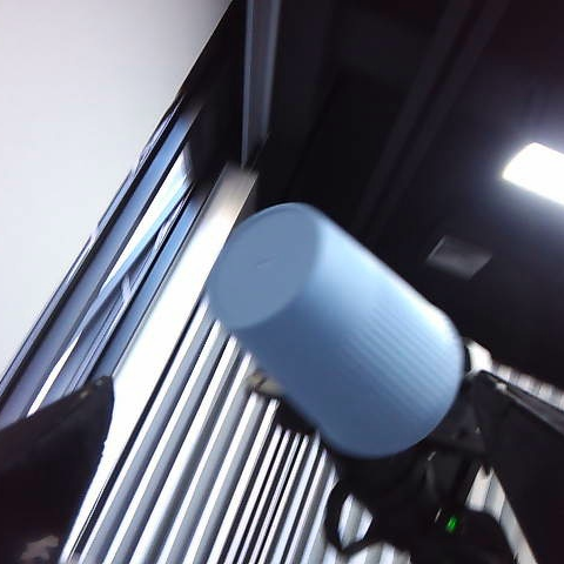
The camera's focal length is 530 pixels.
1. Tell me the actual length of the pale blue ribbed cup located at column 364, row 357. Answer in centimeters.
11.3 cm.
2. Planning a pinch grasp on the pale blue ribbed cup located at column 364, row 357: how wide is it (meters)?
0.063 m.
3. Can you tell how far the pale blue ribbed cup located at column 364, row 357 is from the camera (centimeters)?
19.5 cm.
